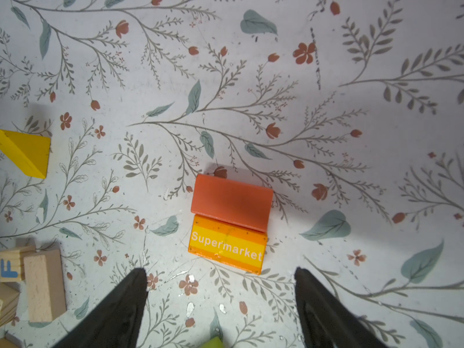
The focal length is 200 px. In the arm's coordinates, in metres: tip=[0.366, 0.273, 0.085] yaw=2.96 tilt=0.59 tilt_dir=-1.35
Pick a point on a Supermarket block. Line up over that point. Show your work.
Supermarket block: pixel (231, 244)
Going straight down, the gripper lands at: (236, 247)
Error right in the picture ≈ -0.003 m
Error up in the picture ≈ 0.002 m
Picture right, in the arm's axes = (cos(yaw), sin(yaw)) = (cos(2.96), sin(2.96)) = (-0.984, 0.181)
Picture up, in the arm's axes = (-sin(yaw), cos(yaw)) = (-0.181, -0.984)
Move = error right · picture right + error up · picture up = -0.003 · (-0.984, 0.181) + 0.002 · (-0.181, -0.984) = (0.003, -0.003) m
Goal = tip + move = (0.366, 0.273) + (0.003, -0.003) = (0.369, 0.270) m
Distance to move = √(0.003² + (-0.003)²) = 0.004 m
Lined up to begin with (within 0.02 m)? 0.004 < 0.02, so yes
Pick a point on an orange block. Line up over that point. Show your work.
Orange block: pixel (233, 202)
Going straight down, the gripper lands at: (236, 247)
Error right in the picture ≈ -0.002 m
Error up in the picture ≈ 0.032 m
Picture right, in the arm's axes = (cos(yaw), sin(yaw)) = (cos(2.96), sin(2.96)) = (-0.984, 0.181)
Picture up, in the arm's axes = (-sin(yaw), cos(yaw)) = (-0.181, -0.984)
Move = error right · picture right + error up · picture up = -0.002 · (-0.984, 0.181) + 0.032 · (-0.181, -0.984) = (-0.004, -0.032) m
Goal = tip + move = (0.366, 0.273) + (-0.004, -0.032) = (0.362, 0.241) m
Distance to move = √((-0.004)² + (-0.032)²) = 0.032 m
Lined up to begin with (within 0.02 m)? 0.032 ≥ 0.02, so no
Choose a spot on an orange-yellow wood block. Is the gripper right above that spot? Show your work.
Orange-yellow wood block: pixel (11, 256)
Going straight down, the gripper lands at: (236, 247)
Error right in the picture ≈ -0.233 m
Error up in the picture ≈ -0.023 m
Picture right, in the arm's axes = (cos(yaw), sin(yaw)) = (cos(2.96), sin(2.96)) = (-0.984, 0.181)
Picture up, in the arm's axes = (-sin(yaw), cos(yaw)) = (-0.181, -0.984)
Move = error right · picture right + error up · picture up = -0.233 · (-0.984, 0.181) + (-0.023) · (-0.181, -0.984) = (0.233, -0.020) m
Goal = tip + move = (0.366, 0.273) + (0.233, -0.020) = (0.599, 0.253) m
Distance to move = √(0.233² + (-0.020)²) = 0.234 m
Lined up (within 0.02 m)? 0.234 ≥ 0.02, so no
